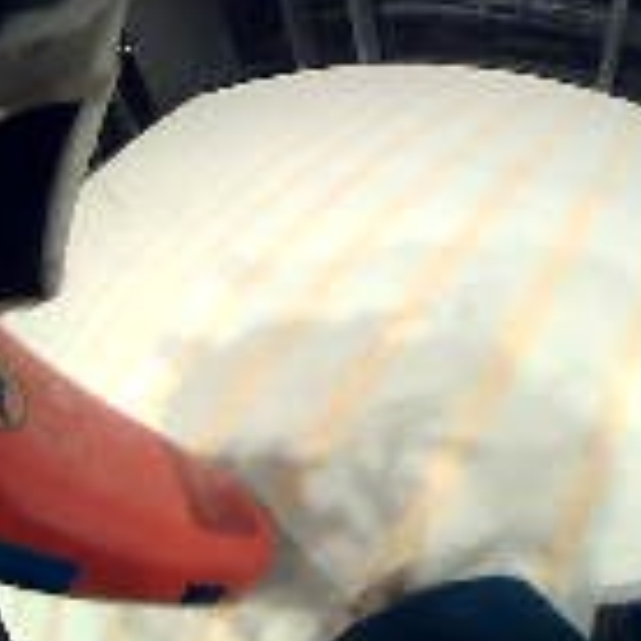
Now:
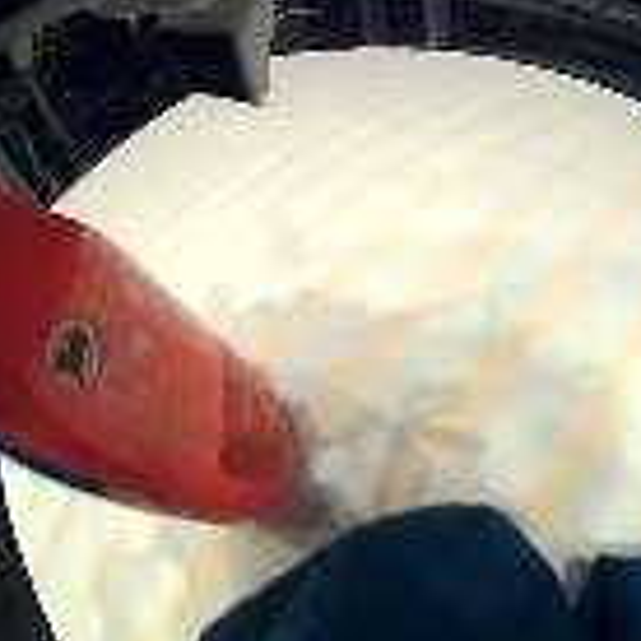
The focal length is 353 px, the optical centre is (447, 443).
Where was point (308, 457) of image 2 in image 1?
[296, 514]
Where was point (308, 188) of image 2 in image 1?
[256, 226]
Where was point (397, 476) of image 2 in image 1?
[393, 523]
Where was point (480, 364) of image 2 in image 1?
[460, 394]
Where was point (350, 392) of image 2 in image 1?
[327, 444]
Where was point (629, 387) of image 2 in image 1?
[619, 394]
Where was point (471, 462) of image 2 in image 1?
[468, 500]
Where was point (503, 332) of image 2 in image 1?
[480, 355]
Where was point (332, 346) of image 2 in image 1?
[300, 396]
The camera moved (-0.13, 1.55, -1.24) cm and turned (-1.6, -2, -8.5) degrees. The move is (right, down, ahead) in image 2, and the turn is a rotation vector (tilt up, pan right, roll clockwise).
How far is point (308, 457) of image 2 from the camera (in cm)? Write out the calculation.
Same point in image 1: (296, 514)
Lens distortion: too large to triangulate
Estimated depth: about 18.4 cm
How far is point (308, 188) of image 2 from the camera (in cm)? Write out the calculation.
Same point in image 1: (256, 226)
Lens distortion: too large to triangulate
Estimated depth: about 27.0 cm
